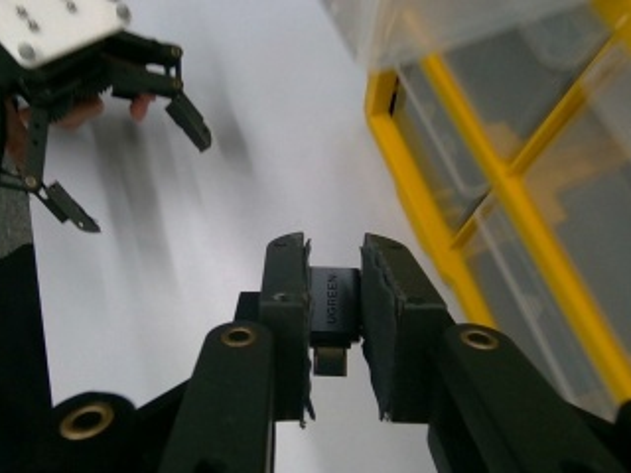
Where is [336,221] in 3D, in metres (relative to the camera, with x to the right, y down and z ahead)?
(0.016, -0.012, 0.337)

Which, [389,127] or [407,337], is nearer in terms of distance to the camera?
[407,337]

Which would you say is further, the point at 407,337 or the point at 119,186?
the point at 119,186

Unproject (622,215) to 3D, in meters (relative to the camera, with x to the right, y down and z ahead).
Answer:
(0.111, -0.008, 0.162)

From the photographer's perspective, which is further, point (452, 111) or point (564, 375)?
point (452, 111)

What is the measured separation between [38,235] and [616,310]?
1.217ft

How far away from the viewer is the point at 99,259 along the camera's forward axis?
0.320 meters

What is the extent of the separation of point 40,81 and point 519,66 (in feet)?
0.823

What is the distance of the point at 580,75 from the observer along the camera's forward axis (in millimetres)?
150

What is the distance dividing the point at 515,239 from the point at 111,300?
0.885 feet

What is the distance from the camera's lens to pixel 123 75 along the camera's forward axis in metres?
0.269

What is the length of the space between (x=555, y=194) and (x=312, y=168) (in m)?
0.200

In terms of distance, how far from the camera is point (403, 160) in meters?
0.329

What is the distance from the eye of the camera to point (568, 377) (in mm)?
202

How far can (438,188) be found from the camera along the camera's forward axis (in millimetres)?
301

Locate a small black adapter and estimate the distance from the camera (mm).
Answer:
(334, 300), 89 mm

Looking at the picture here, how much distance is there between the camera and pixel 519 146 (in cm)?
19.9

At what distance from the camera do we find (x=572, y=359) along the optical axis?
19.9 cm
